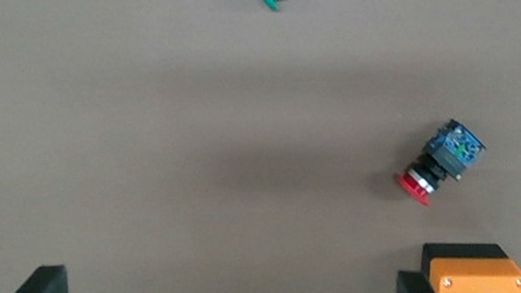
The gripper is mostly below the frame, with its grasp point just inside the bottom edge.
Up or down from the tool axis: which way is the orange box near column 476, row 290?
down

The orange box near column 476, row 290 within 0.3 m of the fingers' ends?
no

